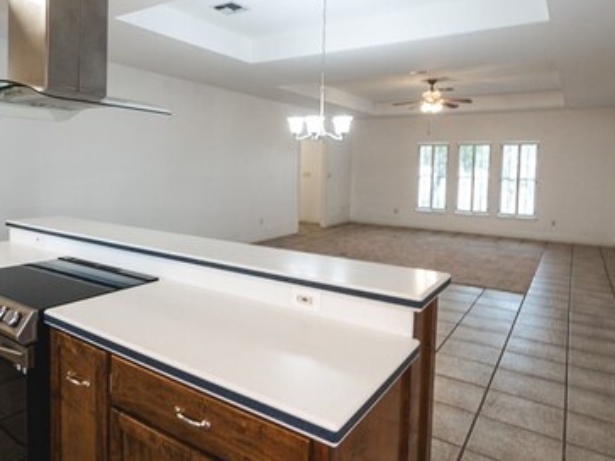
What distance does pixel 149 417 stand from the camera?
1349 mm

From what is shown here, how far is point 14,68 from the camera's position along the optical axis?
71.0 inches

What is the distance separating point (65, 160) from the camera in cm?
444

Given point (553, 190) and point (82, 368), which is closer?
point (82, 368)

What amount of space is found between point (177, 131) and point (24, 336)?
191 inches

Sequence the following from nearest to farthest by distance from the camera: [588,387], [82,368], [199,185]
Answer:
[82,368], [588,387], [199,185]

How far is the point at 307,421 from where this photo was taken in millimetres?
1091

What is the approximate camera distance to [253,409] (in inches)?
45.8

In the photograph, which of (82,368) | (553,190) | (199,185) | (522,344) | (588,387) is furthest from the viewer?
(553,190)

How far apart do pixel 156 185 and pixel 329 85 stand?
11.3 ft

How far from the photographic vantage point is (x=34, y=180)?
13.7ft

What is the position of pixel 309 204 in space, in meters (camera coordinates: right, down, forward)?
(-0.05, -0.64, 10.84)

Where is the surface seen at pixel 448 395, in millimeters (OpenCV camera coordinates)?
(822, 1003, 3186)

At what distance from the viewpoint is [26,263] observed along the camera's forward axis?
2214 mm

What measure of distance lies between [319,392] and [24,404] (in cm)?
109

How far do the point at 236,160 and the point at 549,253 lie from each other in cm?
540

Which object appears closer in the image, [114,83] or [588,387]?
[588,387]

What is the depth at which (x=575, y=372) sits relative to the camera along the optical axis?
3727mm

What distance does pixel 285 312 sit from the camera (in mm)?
1793

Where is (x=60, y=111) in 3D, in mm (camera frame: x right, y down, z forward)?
(-1270, -611, 2125)

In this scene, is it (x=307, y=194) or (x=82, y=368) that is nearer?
(x=82, y=368)

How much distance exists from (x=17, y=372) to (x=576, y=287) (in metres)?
6.32

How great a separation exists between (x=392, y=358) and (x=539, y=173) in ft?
31.2
